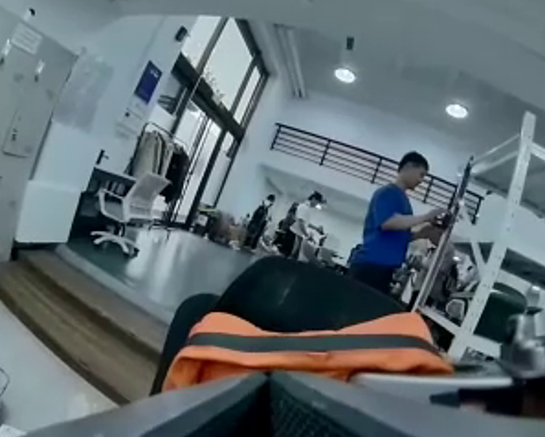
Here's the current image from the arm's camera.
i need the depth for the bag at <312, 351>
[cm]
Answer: 17 centimeters
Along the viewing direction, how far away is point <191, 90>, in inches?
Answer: 176 inches
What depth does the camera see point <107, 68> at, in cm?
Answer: 228 centimeters
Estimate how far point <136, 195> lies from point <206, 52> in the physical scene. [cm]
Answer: 324 centimeters
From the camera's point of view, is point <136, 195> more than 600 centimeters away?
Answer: no
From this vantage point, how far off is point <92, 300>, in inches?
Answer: 69 inches
